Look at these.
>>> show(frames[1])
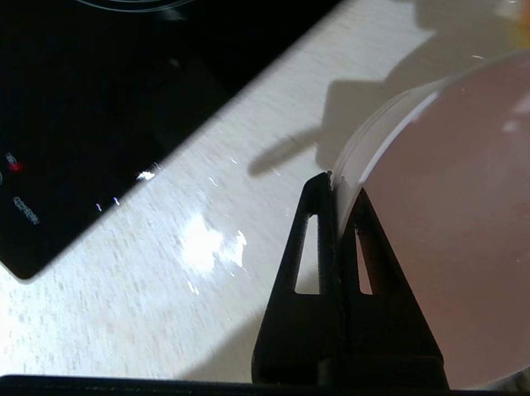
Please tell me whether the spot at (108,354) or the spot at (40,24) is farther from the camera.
The spot at (108,354) is farther.
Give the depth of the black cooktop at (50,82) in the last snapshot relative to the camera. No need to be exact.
The depth is 25 centimetres.
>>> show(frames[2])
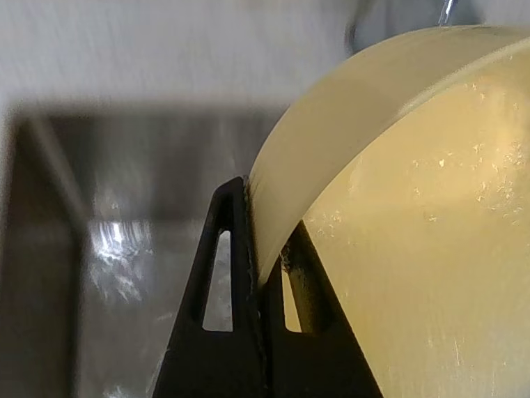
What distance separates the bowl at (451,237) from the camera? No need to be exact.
Around 18 centimetres.
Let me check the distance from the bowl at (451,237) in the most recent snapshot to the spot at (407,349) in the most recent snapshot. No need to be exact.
It's about 4 centimetres.
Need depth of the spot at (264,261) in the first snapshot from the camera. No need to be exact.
Approximately 26 centimetres.
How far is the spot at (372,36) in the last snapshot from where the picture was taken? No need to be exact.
Estimated at 38 centimetres.
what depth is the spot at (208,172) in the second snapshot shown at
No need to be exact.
Looks like 40 centimetres.
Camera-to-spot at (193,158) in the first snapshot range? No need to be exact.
I'd estimate 25 centimetres.
